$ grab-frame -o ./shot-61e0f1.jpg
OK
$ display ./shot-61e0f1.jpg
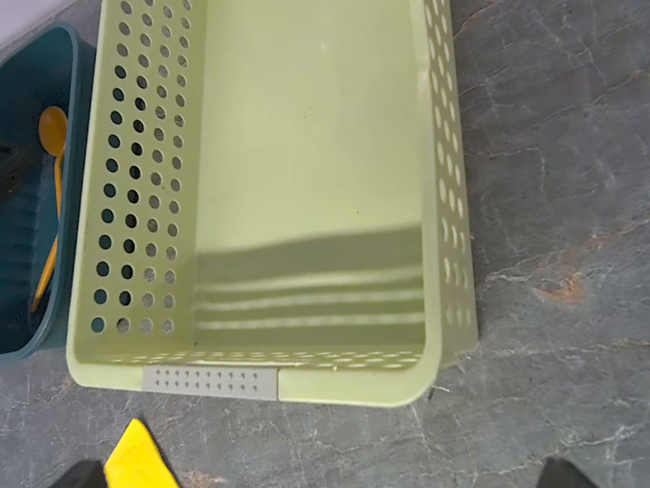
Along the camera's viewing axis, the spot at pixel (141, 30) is 313 millimetres out.
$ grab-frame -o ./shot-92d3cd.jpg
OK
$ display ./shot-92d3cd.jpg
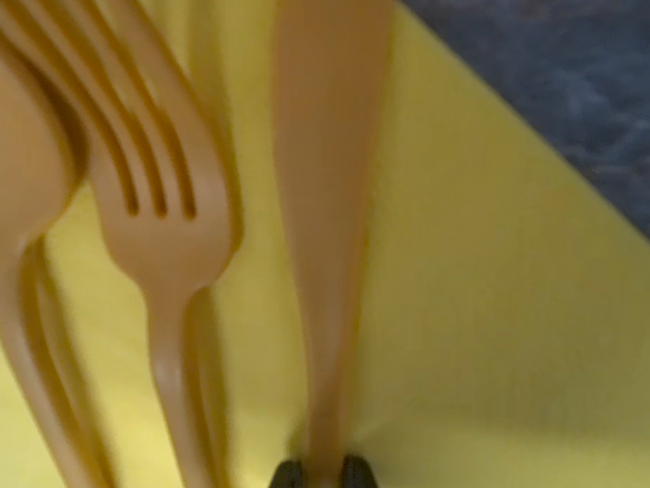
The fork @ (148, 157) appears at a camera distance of 68 millimetres.
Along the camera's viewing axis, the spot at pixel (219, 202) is 69 millimetres out.
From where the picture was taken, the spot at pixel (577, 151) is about 61 millimetres away.
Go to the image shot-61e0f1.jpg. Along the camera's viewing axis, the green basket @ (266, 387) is 188 millimetres out.
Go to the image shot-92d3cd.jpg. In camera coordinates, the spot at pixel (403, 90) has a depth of 60 millimetres.
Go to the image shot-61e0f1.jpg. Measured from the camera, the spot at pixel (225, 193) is 326 millimetres away.
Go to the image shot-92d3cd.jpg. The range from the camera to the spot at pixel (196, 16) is 59 millimetres.
